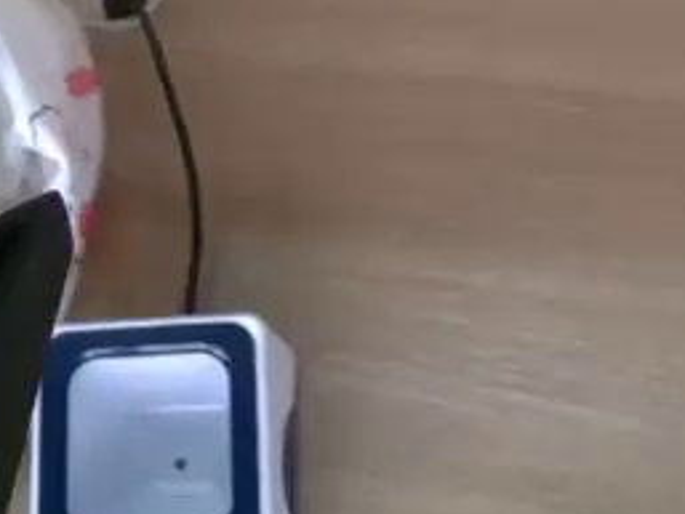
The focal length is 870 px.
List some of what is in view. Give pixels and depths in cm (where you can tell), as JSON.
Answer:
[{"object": "black cable", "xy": [182, 131]}, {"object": "scanner", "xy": [155, 462], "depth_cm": 32.3}]

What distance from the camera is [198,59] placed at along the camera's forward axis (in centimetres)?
46.0

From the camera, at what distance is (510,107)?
1.428 feet

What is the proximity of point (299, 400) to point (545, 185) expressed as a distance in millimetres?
156

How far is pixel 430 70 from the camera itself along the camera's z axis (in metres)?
0.45

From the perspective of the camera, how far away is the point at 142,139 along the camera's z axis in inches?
17.45

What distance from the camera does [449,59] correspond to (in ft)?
1.47

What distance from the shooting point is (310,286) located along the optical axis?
407 millimetres

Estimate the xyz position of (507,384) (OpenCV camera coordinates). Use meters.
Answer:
(0.073, 0.056, 0.383)

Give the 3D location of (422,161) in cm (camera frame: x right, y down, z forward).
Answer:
(3.9, -4.8, 42.8)

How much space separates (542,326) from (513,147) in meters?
0.09

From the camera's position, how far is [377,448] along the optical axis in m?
0.38

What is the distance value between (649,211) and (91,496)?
276mm

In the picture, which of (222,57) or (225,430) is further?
(222,57)

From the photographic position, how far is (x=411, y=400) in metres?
0.38

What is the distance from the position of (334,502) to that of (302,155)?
16.9 cm
